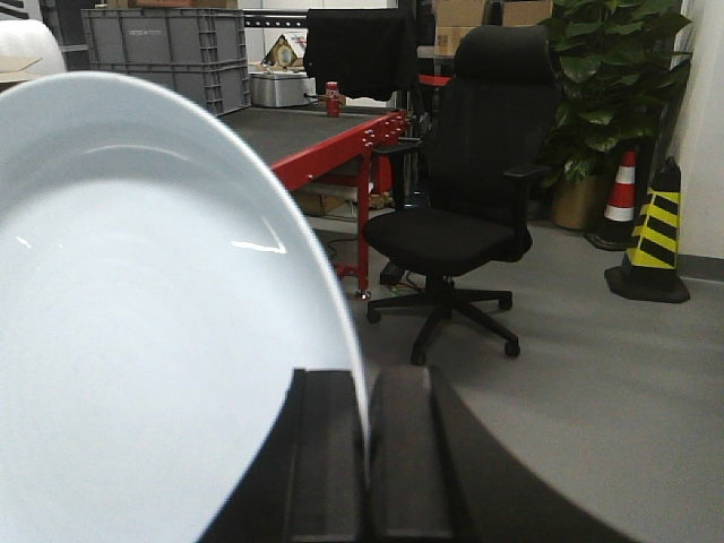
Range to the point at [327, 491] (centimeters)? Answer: Roughly 8.1 centimeters from the viewpoint.
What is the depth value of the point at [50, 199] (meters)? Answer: Maybe 0.175 meters.
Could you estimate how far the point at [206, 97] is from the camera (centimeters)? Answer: Maybe 233.8 centimeters.
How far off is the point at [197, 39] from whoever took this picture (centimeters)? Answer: Depth: 226.7 centimeters.
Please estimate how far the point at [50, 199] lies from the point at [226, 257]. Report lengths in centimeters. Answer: Just about 6.2 centimeters.
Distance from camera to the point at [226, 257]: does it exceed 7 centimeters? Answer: yes
